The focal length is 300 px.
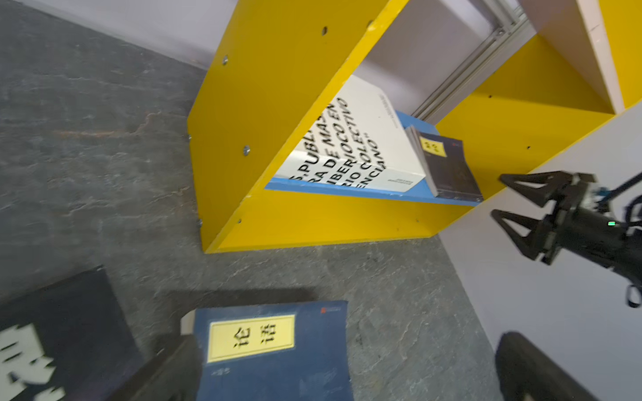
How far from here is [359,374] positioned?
16.00 inches

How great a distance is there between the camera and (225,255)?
383mm

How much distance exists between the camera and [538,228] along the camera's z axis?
1.262ft

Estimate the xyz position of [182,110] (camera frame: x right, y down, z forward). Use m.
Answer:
(-0.207, -0.129, 0.461)

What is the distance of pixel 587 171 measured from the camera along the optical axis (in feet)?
1.87

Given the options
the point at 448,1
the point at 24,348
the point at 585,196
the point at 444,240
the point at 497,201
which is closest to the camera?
the point at 24,348

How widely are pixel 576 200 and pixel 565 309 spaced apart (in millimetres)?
336

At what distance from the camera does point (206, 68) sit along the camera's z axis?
1.791 ft

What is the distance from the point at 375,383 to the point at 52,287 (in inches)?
14.38

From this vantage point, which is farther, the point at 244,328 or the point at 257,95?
the point at 244,328

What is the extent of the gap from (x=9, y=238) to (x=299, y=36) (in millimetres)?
298

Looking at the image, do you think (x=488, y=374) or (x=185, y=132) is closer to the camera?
(x=185, y=132)

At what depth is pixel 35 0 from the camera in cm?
41.4

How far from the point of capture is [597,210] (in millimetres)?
359

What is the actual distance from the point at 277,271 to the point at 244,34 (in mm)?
273

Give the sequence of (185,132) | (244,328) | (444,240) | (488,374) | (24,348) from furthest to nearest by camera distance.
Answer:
(444,240), (488,374), (185,132), (244,328), (24,348)

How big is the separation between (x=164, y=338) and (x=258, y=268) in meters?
0.12

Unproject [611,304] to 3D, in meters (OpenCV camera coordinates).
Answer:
(0.528, 0.176, 0.513)

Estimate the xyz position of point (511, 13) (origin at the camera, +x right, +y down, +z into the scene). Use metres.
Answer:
(0.432, -0.397, 0.627)

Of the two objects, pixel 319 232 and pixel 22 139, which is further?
pixel 319 232

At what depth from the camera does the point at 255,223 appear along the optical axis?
0.42m

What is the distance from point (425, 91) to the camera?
0.81m

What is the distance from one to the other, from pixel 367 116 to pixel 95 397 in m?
0.36
